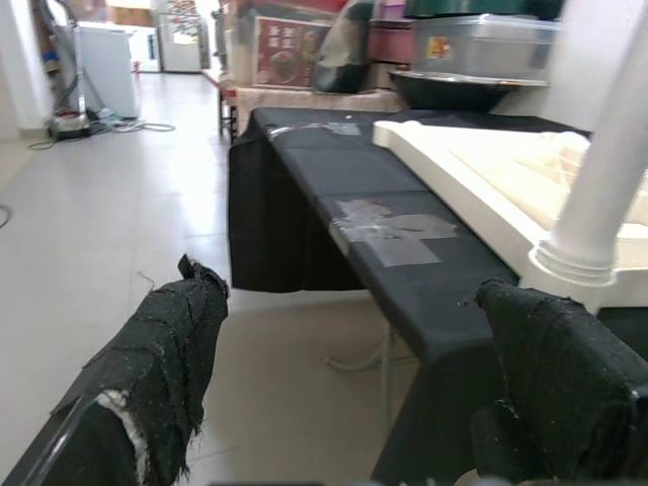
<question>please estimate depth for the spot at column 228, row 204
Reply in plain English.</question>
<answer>It's roughly 1123 mm from the lens.</answer>
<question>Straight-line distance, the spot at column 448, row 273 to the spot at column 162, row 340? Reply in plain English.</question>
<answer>I get 318 mm.</answer>
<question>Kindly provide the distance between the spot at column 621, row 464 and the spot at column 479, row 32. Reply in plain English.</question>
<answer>~1136 mm</answer>
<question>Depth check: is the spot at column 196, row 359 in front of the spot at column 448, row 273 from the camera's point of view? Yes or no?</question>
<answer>yes</answer>
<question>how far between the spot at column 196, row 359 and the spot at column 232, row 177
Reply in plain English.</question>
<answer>roughly 1027 mm</answer>
